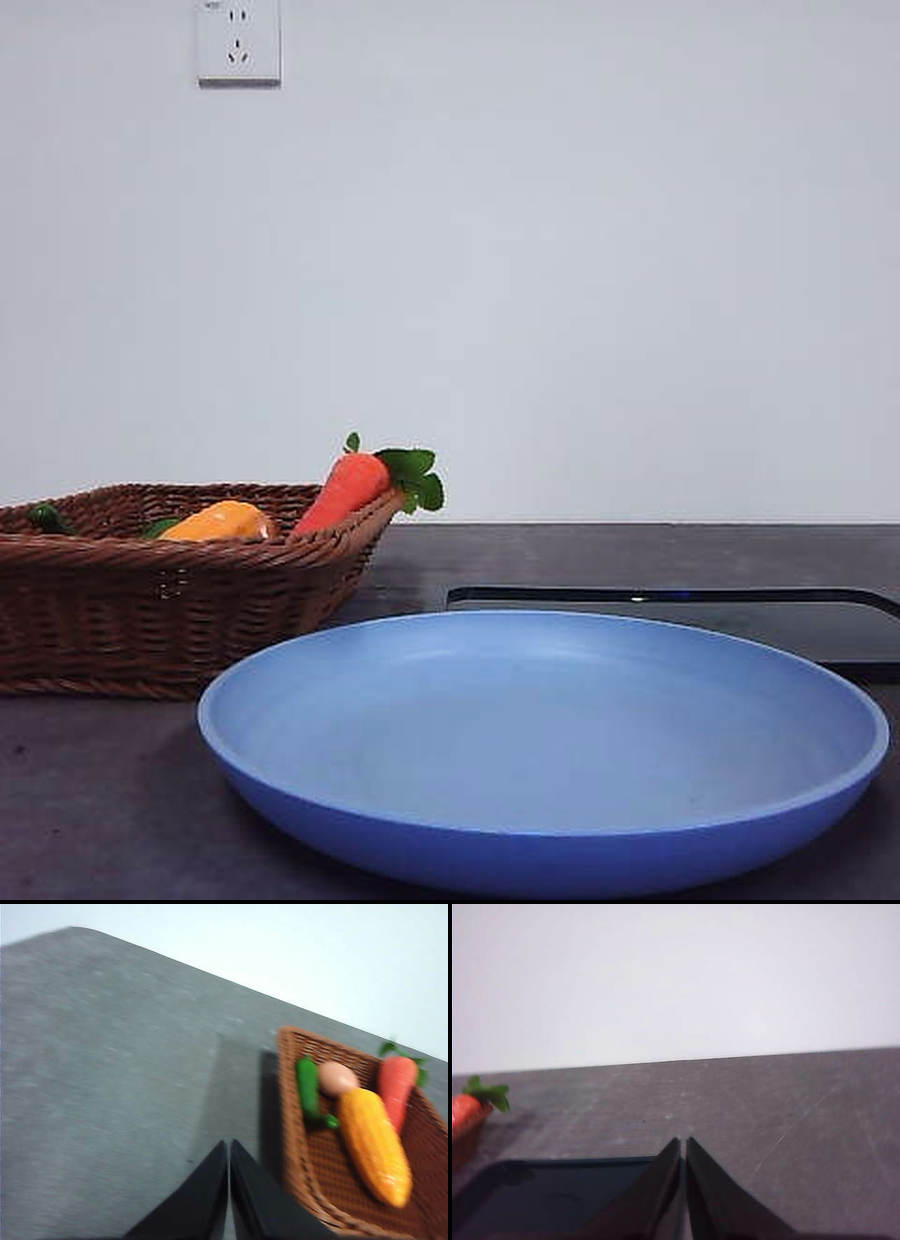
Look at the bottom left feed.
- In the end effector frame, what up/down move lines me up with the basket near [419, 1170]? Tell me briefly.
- 13.7 cm down relative to the gripper axis.
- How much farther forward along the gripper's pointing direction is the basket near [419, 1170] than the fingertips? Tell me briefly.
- About 16.5 cm, forward only.
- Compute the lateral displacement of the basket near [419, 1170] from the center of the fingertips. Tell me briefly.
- Roughly 19.3 cm to the right.
